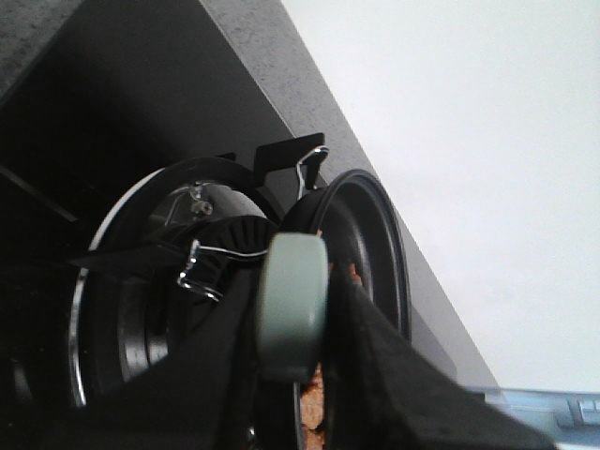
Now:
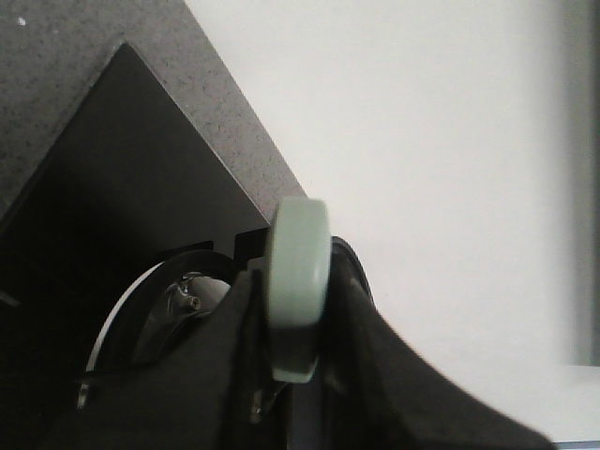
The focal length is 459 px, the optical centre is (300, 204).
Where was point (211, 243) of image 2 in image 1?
[231, 155]
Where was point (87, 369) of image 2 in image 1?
[88, 255]
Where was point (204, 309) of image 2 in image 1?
[217, 215]
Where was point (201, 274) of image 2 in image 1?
[214, 182]
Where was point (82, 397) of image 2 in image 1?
[81, 282]
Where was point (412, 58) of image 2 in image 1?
out of view
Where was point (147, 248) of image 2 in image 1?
[160, 149]
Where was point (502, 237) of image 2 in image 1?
[559, 177]
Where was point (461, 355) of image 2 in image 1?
[504, 301]
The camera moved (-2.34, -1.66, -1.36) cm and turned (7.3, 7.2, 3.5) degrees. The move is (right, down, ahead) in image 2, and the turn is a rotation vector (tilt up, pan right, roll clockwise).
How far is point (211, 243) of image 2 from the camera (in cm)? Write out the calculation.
In image 1: (231, 155)
Lens distortion: small
Without the rotation = (231, 155) rotated by (-7.3, -7.2, -3.5) degrees = (170, 219)
Shift in x = 170 − 211 = -41 px
Pixels from centre = 170 − 300 = -130 px
Depth = (focal length × move right − pixels from centre × move ahead) ÷ shift = (459 × (-2.34) − (-130) × (-1.36)) ÷ (-41) = (-1074.06 − 176.8) ÷ (-41) = -1250.86 ÷ (-41) = 30.5 cm
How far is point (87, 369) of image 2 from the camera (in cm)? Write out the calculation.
In image 1: (88, 255)
Lens distortion: small
Without the rotation = (88, 255) rotated by (-7.3, -7.2, -3.5) degrees = (12, 337)
Shift in x = 12 − 87 = -75 px
Pixels from centre = 12 − 300 = -288 px
Depth = (focal length × move right − pixels from centre × move ahead) ÷ shift = (459 × (-2.34) − (-288) × (-1.36)) ÷ (-75) = (-1074.06 − 391.68) ÷ (-75) = -1465.74 ÷ (-75) = 19.5 cm
